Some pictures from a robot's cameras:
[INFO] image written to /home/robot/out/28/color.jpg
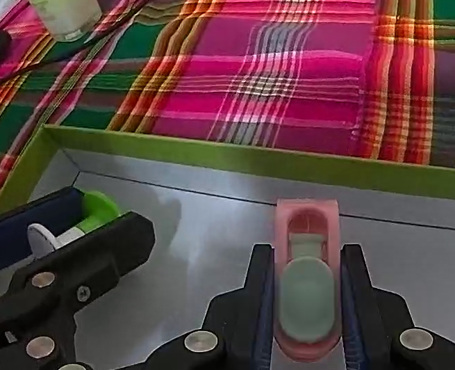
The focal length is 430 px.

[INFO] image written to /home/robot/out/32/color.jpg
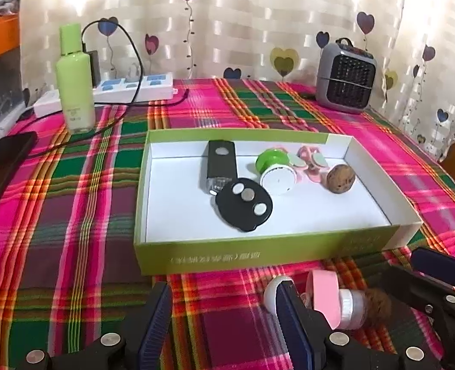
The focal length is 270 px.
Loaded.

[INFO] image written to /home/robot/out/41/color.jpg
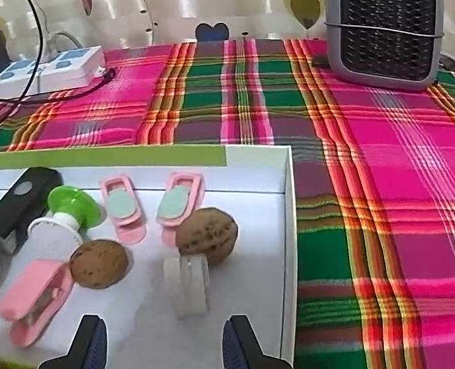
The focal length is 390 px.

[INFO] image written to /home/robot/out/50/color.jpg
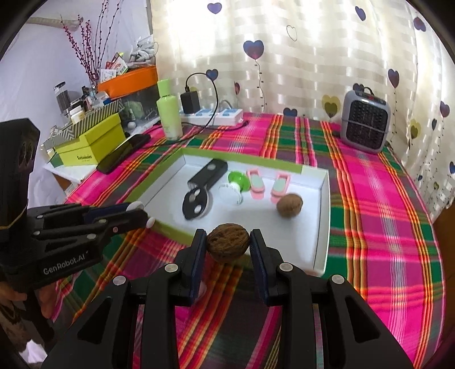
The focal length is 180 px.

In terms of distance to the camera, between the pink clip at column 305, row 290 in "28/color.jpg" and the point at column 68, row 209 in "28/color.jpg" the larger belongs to the point at column 68, row 209 in "28/color.jpg".
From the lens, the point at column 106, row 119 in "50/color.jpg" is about 400 millimeters away.
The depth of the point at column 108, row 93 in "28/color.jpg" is 236 millimeters.
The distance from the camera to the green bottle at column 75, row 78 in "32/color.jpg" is 275 millimeters.
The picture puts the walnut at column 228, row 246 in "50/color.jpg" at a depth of 105 millimeters.
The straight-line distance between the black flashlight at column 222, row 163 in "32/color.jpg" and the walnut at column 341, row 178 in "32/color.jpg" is 118 millimeters.
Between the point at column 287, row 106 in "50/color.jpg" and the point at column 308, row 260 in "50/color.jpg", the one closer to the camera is the point at column 308, row 260 in "50/color.jpg".
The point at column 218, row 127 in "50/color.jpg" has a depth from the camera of 433 millimeters.
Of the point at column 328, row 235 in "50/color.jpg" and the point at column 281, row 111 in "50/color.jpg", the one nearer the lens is the point at column 328, row 235 in "50/color.jpg".
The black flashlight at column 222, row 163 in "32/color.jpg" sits 241 millimeters from the camera.
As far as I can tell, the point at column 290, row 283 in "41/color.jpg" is 159 millimeters from the camera.
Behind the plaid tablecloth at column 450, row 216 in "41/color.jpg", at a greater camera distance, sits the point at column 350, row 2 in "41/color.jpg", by 102 millimeters.
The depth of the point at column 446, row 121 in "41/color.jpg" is 318 millimeters.
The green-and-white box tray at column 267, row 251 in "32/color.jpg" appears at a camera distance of 170 millimeters.
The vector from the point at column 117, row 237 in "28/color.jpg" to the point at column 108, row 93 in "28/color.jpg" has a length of 128 millimeters.
